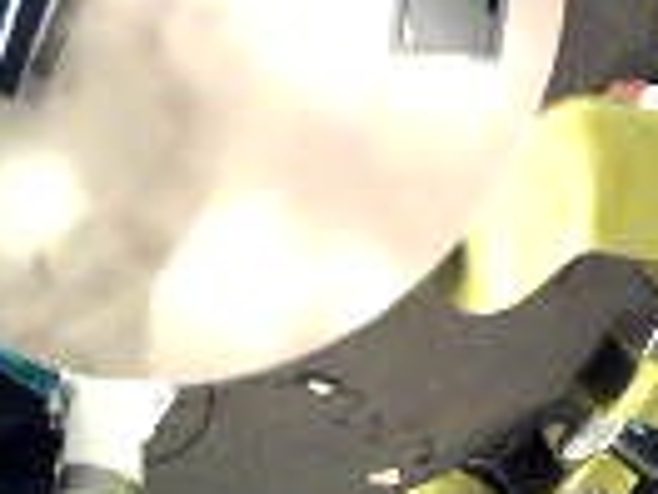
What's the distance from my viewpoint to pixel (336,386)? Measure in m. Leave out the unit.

1.61

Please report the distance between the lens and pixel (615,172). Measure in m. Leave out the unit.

0.80

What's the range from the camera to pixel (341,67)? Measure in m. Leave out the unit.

0.29

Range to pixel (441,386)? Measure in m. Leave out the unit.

1.85

